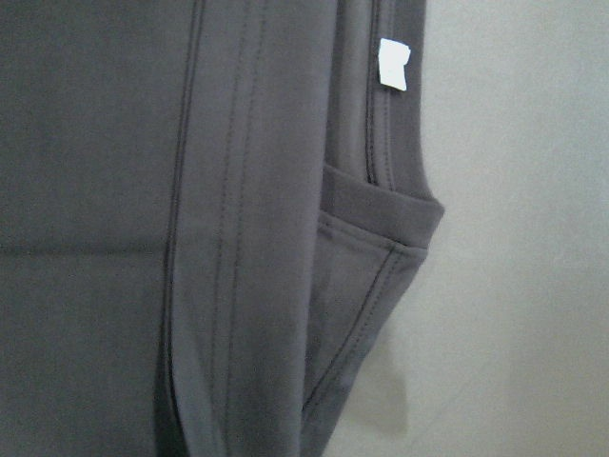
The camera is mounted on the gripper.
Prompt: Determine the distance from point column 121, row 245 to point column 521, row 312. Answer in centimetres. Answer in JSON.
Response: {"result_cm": 17.0}

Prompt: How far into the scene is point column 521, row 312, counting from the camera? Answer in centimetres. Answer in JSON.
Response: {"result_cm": 19.4}

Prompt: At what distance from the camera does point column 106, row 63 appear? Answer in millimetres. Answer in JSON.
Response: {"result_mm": 173}

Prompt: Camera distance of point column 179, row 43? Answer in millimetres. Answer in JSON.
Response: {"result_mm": 177}

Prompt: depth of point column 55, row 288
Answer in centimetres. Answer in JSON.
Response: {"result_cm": 16.2}

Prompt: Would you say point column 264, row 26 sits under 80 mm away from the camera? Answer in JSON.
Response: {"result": false}

